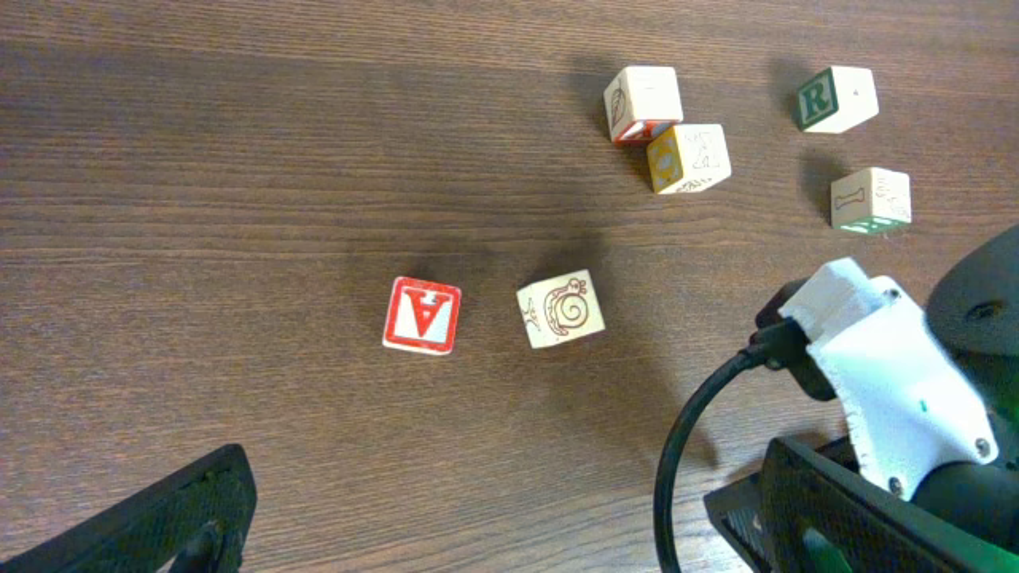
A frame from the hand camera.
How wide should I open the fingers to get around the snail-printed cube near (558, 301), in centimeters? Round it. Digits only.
4
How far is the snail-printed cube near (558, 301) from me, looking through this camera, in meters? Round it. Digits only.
0.24
